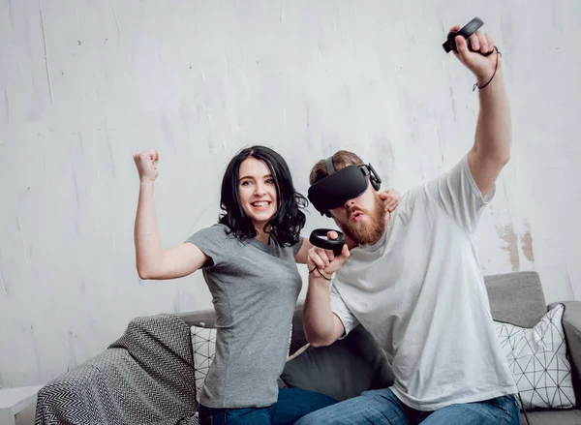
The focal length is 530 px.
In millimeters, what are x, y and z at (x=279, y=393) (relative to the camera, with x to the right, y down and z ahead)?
(-36, 589, 1713)

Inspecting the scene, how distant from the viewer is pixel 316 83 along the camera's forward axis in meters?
2.44

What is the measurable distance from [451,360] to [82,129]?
192cm

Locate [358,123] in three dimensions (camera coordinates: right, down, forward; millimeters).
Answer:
(316, -412, 2434)

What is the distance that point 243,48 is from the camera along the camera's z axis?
245cm

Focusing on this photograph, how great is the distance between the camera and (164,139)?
97.1 inches

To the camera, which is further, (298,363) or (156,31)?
(156,31)

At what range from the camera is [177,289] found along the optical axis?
97.8 inches

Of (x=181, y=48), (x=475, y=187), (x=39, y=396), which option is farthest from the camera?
(x=181, y=48)

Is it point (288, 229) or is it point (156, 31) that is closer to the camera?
point (288, 229)

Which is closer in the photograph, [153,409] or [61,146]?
[153,409]

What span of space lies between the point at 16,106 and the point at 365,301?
6.23ft

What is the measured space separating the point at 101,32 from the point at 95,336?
4.71 feet

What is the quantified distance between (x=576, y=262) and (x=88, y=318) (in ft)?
7.50

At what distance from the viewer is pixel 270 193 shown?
1.57 m

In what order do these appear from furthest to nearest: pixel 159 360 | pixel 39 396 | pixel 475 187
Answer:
pixel 159 360, pixel 39 396, pixel 475 187

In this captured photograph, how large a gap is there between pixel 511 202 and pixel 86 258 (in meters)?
2.00

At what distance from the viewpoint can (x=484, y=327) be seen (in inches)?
60.2

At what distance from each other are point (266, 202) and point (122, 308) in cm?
127

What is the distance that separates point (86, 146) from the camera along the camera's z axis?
248 centimetres

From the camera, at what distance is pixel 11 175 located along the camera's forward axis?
2.48m

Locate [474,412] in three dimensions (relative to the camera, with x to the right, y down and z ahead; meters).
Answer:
(0.50, 0.55, 1.44)

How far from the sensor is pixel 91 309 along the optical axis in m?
2.49
